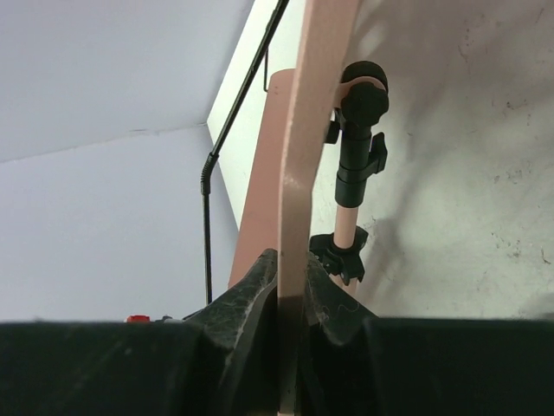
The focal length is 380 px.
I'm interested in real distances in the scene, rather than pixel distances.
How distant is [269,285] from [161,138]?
0.933 metres

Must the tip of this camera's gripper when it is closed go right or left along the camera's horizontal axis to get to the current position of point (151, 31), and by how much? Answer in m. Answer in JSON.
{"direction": "left", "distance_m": 0.187}

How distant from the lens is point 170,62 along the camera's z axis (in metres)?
0.656

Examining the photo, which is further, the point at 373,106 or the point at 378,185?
the point at 378,185

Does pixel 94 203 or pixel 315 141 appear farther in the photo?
pixel 94 203

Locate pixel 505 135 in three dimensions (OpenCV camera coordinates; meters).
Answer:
(0.146, -0.046, 0.232)

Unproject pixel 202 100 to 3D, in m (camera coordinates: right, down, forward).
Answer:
(-0.167, -0.242, 0.853)

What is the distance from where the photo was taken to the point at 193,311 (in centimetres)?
92.9

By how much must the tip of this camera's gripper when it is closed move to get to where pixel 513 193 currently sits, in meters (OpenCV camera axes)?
(0.150, -0.027, 0.087)

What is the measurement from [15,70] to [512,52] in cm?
62.7

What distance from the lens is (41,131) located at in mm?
768

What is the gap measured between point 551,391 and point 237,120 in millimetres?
746

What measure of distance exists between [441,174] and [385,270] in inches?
5.62

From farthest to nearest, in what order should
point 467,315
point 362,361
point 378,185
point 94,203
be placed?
point 94,203
point 378,185
point 467,315
point 362,361

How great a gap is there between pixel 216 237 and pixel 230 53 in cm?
46.4

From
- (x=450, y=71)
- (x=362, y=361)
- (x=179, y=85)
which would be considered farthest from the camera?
(x=179, y=85)

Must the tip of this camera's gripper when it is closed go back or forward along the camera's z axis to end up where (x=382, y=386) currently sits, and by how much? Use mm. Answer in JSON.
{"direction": "back", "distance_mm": 116}

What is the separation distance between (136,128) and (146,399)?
94.5 cm

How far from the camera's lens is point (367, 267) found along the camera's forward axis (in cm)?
42.8

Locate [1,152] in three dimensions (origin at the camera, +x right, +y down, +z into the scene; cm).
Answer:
(-57.6, -11.7, 80.5)

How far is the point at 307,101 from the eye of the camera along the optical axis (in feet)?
0.266

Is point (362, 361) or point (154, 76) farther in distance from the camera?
point (154, 76)

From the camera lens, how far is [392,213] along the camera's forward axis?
0.362 metres

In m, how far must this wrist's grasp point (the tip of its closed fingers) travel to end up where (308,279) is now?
0.044

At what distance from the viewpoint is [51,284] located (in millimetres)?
843

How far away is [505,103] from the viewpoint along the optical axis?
22.6 centimetres

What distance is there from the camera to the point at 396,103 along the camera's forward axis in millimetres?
319
